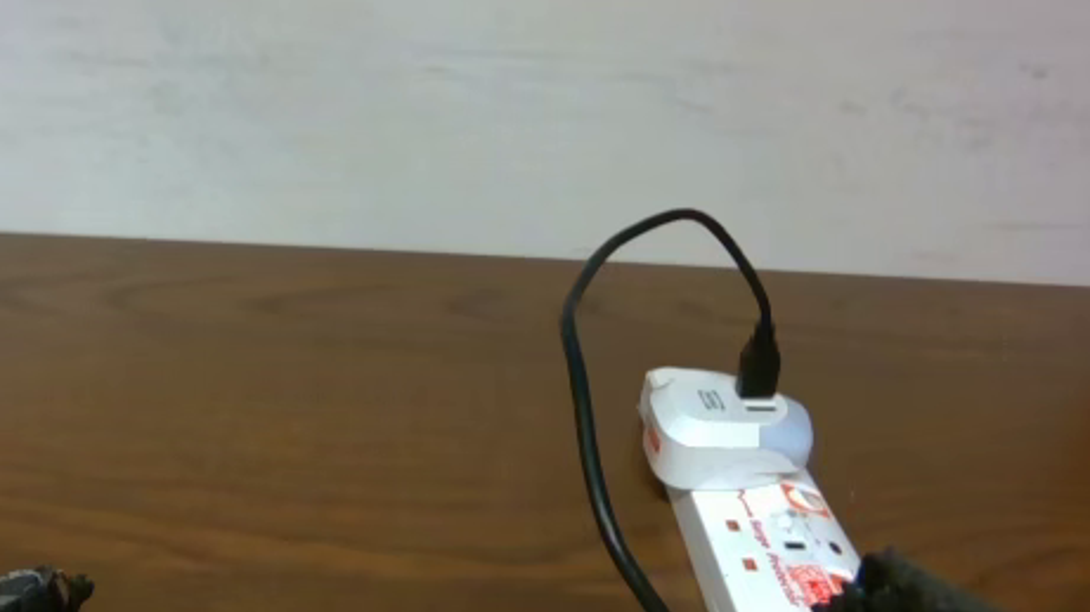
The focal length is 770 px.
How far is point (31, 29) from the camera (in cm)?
54.6
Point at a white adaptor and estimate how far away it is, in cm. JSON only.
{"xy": [724, 443], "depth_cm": 33.1}
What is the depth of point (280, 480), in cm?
37.6
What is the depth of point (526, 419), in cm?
42.7
